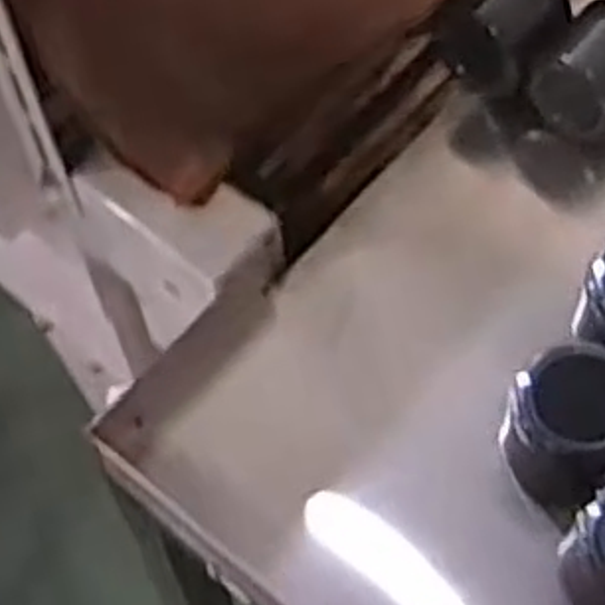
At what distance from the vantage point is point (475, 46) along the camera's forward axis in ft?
2.66

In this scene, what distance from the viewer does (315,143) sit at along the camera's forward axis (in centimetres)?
79.0

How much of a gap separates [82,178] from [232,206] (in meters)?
0.10

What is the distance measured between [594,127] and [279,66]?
0.675 feet

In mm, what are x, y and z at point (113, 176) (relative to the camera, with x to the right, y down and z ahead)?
(-113, -75, 730)

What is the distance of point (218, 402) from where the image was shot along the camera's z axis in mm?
1079

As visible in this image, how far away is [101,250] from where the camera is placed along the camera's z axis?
0.83m

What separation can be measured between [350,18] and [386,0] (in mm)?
26

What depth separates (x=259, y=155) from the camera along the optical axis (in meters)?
0.78

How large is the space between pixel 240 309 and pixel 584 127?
240 millimetres

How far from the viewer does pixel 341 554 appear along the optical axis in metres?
1.45

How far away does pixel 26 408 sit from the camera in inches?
71.57

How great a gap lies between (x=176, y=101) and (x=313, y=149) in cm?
10.4

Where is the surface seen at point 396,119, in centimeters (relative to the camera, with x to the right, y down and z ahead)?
(6.2, -12.1, 80.6)

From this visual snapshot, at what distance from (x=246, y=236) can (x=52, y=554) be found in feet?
2.68

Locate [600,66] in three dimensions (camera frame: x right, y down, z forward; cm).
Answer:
(18.0, -14.3, 73.8)

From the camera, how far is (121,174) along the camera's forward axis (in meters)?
0.72

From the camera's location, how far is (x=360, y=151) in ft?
2.62
